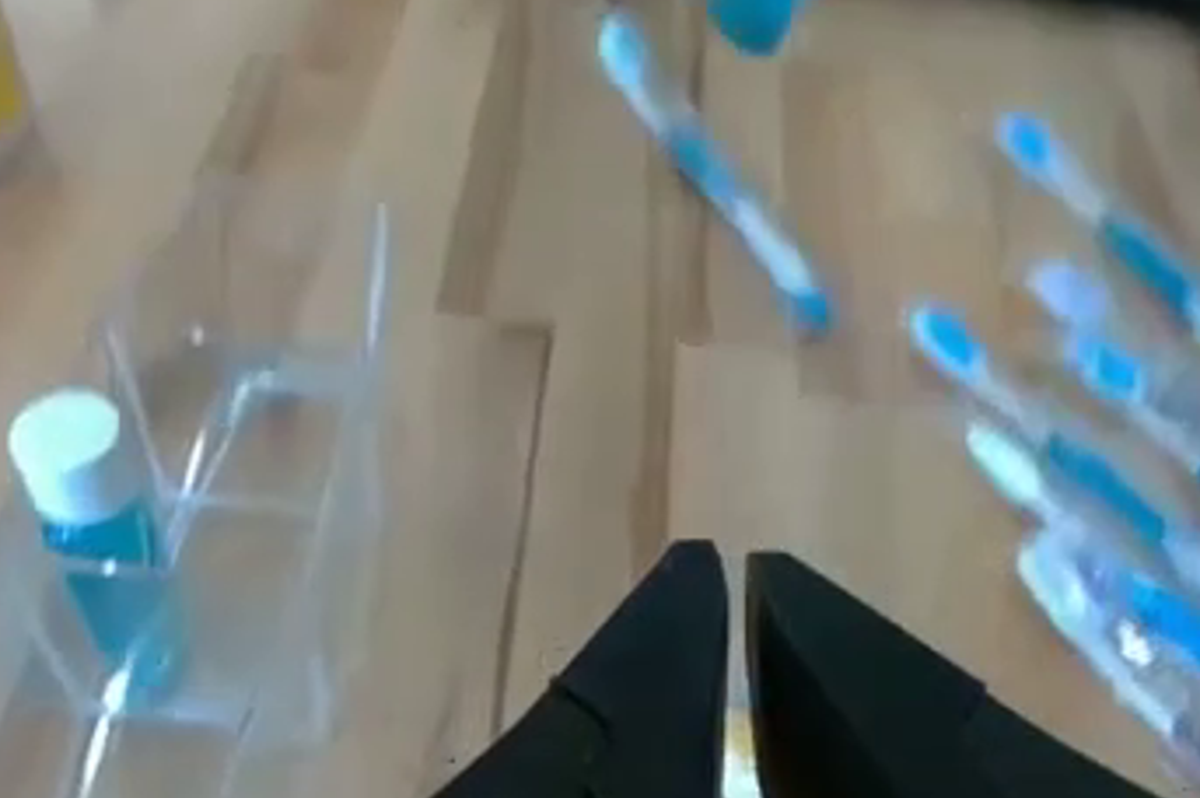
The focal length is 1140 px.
nearer to lens (the white cap near (82, 474) / the toothbrush near (666, 110)): white cap
measured distance the toothbrush near (666, 110) to the white cap near (82, 474) (cm): 33.7
width of the white cap near (82, 474) (cm): 2.4
